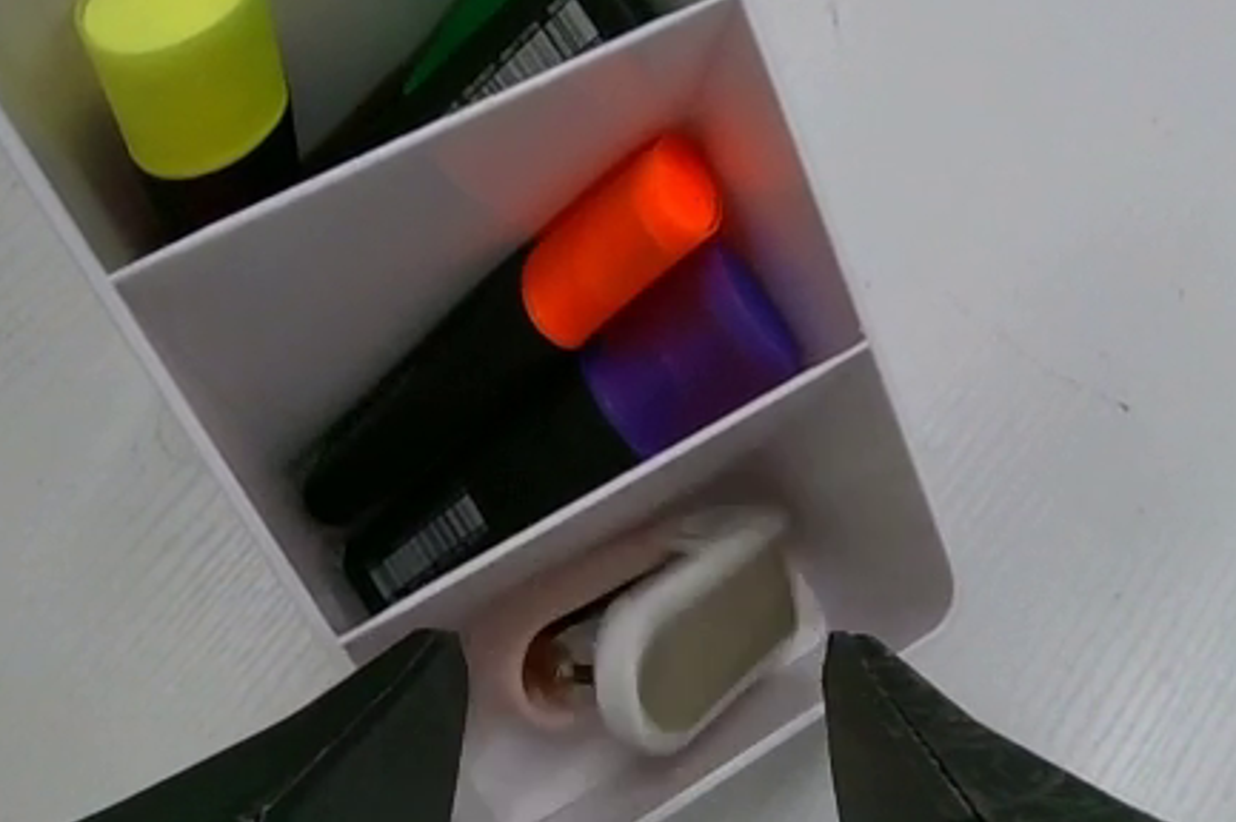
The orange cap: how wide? about 1.9 cm
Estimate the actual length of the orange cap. about 3.8 cm
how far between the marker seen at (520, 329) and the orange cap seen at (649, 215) about 3.1 cm
